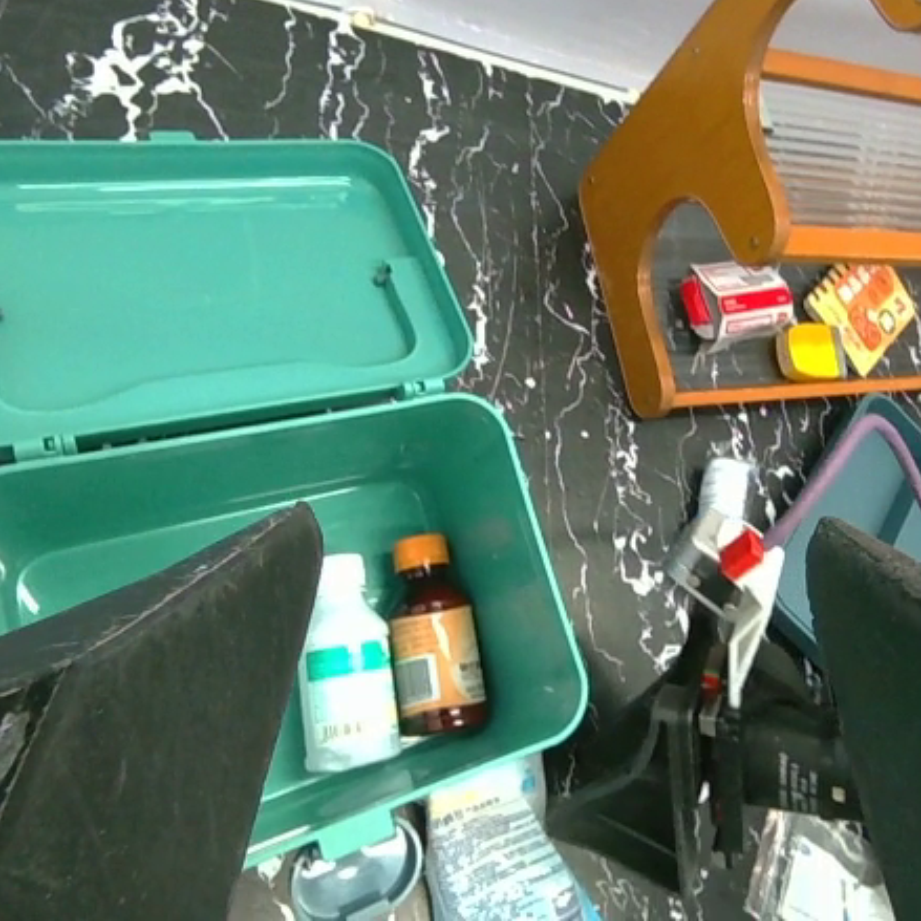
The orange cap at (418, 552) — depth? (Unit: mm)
around 427mm
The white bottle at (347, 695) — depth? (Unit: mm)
around 381mm
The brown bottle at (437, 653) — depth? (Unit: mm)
around 405mm
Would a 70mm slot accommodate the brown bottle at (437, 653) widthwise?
yep
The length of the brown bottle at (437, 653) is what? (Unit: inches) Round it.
around 4in
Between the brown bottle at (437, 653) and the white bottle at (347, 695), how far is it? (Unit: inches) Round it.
around 2in
